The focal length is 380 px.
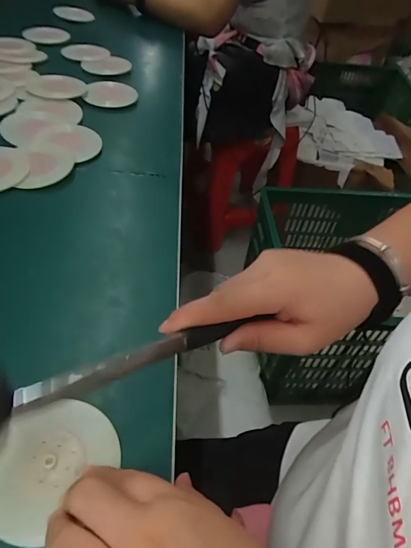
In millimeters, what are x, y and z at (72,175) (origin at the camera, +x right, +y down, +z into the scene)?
(-162, -119, 467)

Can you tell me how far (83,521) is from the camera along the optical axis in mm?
187

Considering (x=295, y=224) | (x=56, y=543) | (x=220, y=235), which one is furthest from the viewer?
(x=220, y=235)

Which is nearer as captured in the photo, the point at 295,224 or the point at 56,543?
the point at 56,543

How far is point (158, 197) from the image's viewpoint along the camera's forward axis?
470 mm

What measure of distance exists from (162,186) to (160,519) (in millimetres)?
378

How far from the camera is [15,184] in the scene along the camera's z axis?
44.0 centimetres

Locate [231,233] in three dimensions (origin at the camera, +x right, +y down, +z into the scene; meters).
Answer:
(0.096, -0.146, 1.405)

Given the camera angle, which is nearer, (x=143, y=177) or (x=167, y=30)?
(x=143, y=177)

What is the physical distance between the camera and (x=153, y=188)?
1.568 ft

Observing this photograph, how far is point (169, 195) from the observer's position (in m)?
0.474

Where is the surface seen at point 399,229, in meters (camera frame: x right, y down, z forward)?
(0.164, -0.037, 0.328)

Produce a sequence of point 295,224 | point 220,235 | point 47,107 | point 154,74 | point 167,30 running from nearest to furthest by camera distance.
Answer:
point 47,107 → point 154,74 → point 167,30 → point 295,224 → point 220,235

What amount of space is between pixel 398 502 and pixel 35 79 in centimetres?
68.3

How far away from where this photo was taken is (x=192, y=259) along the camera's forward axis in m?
1.440

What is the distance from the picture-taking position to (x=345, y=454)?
227mm

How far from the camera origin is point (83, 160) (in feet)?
1.575

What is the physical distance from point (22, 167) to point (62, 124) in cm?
10.5

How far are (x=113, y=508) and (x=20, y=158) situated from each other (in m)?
0.411

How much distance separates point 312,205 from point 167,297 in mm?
851

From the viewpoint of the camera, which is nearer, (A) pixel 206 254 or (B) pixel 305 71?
(B) pixel 305 71

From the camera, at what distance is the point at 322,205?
111.4 cm

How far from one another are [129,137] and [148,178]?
0.114m
